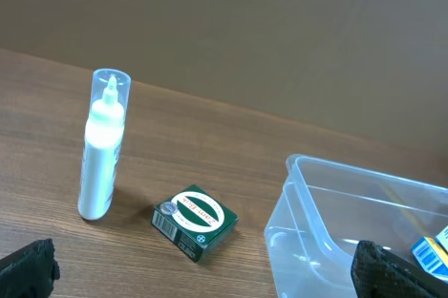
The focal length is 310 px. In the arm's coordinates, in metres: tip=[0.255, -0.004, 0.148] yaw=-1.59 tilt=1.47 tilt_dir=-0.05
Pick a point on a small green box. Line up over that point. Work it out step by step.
Small green box: pixel (193, 219)
Where the gripper would land: below the image
Error right in the image ≈ 0.027 m
Error up in the image ≈ 0.155 m
Image right, in the arm's axes = (cos(yaw), sin(yaw)) = (cos(-1.59), sin(-1.59)) = (-0.019, -1.000)
Image up, in the arm's axes = (-sin(yaw), cos(yaw)) = (1.000, -0.019)
Move = error right × image right + error up × image up = 0.027 × (-0.019, -1.000) + 0.155 × (1.000, -0.019) = (0.154, -0.030) m
Target = tip + move = (0.255, -0.004) + (0.154, -0.030) = (0.409, -0.034) m
Distance to move = √(0.154² + (-0.030)²) = 0.157 m
Lined up already (within 0.02 m)? 0.157 ≥ 0.02, so no
